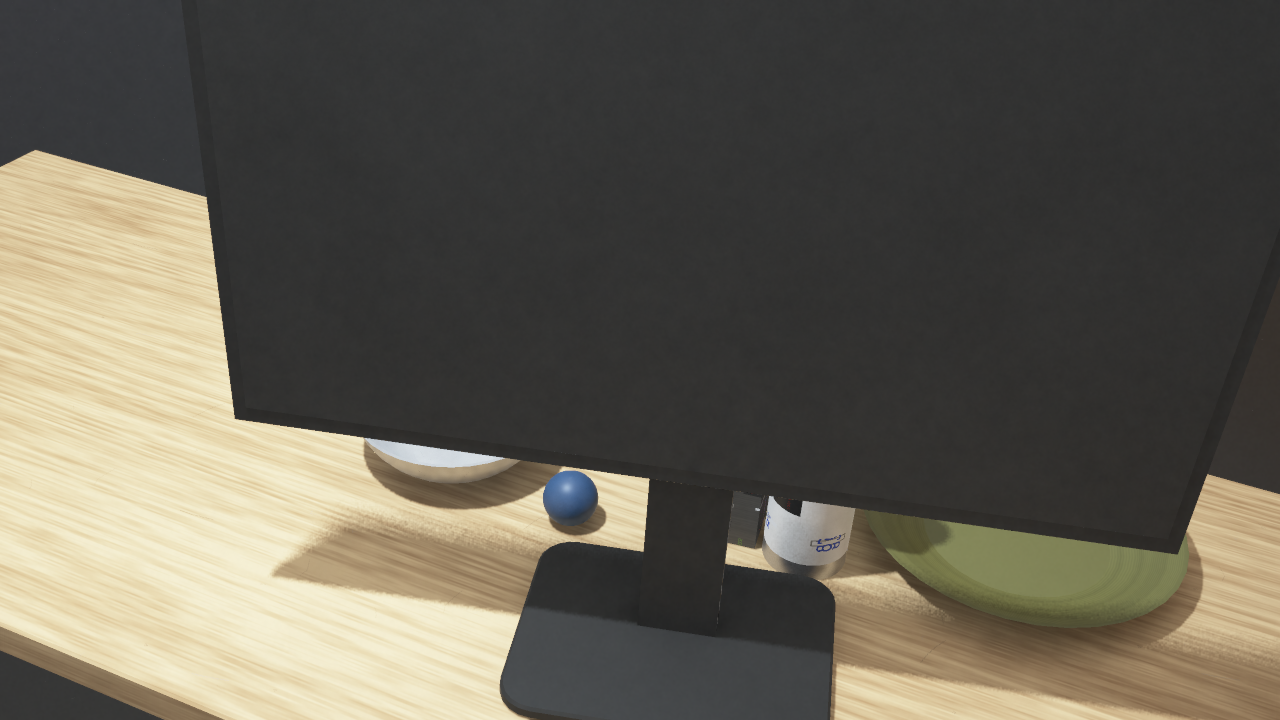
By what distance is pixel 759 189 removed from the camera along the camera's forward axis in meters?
0.746

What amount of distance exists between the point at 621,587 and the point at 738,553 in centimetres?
10.5

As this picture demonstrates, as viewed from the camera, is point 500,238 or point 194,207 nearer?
point 500,238

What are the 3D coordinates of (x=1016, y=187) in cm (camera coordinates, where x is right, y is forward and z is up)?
(20.1, 72.3, 9.2)

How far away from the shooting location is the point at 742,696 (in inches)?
35.49

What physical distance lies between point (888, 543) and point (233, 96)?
567 mm

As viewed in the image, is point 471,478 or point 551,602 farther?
point 471,478

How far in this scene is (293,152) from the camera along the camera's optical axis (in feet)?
2.555

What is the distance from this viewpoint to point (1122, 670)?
3.139ft

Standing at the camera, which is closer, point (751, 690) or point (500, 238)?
point (500, 238)

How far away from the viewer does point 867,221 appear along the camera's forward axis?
2.450 feet

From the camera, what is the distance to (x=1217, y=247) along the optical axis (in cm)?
72.4

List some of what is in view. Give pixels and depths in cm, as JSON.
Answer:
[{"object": "ball", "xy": [570, 498], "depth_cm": 102.4}]

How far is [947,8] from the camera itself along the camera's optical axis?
67.8 cm

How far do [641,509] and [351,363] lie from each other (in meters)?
0.308

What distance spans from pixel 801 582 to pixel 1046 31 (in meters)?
0.467

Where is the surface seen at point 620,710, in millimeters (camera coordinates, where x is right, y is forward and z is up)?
(-13, 885, -229)

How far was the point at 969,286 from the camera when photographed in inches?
29.86
